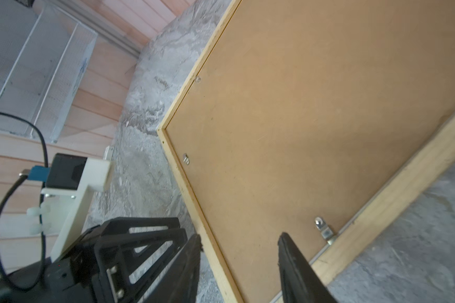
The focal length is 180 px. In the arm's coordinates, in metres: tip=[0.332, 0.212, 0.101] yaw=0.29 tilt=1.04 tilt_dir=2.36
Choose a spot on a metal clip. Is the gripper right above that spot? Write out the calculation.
Metal clip: at (328, 234)
Where the gripper would land: (294, 234)
Gap right in the picture ≈ 0.027 m
Gap up in the picture ≈ 0.000 m
Picture right, in the arm's axes = (cos(yaw), sin(yaw)) = (cos(0.29), sin(0.29)) = (0.958, 0.286)
Picture up, in the arm's axes = (-sin(yaw), cos(yaw)) = (-0.286, 0.958)
Move = gap right × picture right + gap up × picture up = 0.027 × (0.958, 0.286) + 0.000 × (-0.286, 0.958) = (0.026, 0.008) m
New position = tip + move = (0.332, 0.212) + (0.026, 0.008) = (0.358, 0.220) m
Distance to move = √(0.026² + 0.008²) = 0.027 m
Lined up (within 0.02 m)? 0.027 ≥ 0.02, so no
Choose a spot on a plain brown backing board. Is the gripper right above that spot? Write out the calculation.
Plain brown backing board: at (335, 76)
Where the gripper would land: (294, 234)
Gap right in the picture ≈ 0.058 m
Gap up in the picture ≈ 0.127 m
Picture right, in the arm's axes = (cos(yaw), sin(yaw)) = (cos(0.29), sin(0.29)) = (0.958, 0.286)
Picture up, in the arm's axes = (-sin(yaw), cos(yaw)) = (-0.286, 0.958)
Move = gap right × picture right + gap up × picture up = 0.058 × (0.958, 0.286) + 0.127 × (-0.286, 0.958) = (0.019, 0.138) m
New position = tip + move = (0.332, 0.212) + (0.019, 0.138) = (0.351, 0.350) m
Distance to move = √(0.019² + 0.138²) = 0.139 m
Lined up (within 0.02 m)? 0.139 ≥ 0.02, so no
